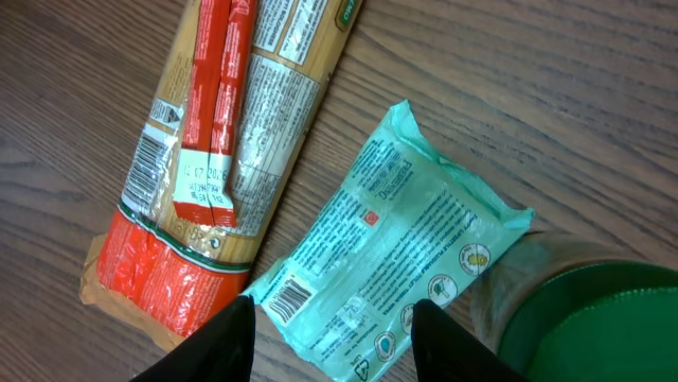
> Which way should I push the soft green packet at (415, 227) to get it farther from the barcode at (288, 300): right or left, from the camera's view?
right
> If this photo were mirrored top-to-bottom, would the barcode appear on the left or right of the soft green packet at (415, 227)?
left
